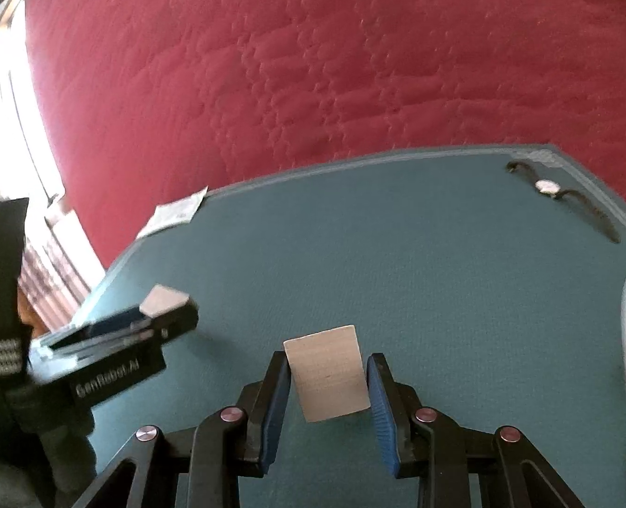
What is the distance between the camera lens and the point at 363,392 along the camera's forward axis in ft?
0.361

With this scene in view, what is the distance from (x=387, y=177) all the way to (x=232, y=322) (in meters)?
0.259

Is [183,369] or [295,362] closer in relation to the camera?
[295,362]

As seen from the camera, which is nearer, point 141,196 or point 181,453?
point 181,453

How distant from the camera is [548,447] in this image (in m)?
0.078

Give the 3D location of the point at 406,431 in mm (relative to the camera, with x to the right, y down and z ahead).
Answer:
(25, 47, 64)

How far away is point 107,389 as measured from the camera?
91 millimetres

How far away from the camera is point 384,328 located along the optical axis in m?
0.173

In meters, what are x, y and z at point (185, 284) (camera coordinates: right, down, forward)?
(-0.139, 0.030, 0.291)

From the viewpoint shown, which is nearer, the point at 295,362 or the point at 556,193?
the point at 295,362

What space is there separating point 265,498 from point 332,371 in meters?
0.081

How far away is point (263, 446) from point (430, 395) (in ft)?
0.333

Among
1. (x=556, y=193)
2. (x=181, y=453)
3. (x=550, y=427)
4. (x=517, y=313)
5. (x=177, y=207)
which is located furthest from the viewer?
(x=177, y=207)

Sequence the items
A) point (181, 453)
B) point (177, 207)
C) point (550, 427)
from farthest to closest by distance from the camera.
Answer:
point (177, 207) → point (550, 427) → point (181, 453)

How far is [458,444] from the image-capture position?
0.054 metres

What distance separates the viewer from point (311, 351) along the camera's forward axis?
0.111m

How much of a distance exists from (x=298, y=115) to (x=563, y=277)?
17.00 inches

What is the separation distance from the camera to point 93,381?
0.086m

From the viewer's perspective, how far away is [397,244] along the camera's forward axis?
239 millimetres

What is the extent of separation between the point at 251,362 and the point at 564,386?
0.197 metres

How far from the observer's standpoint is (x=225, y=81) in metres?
0.423

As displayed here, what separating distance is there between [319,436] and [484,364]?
0.324 ft

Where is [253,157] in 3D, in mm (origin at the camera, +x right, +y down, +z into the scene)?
(-108, -176, 494)
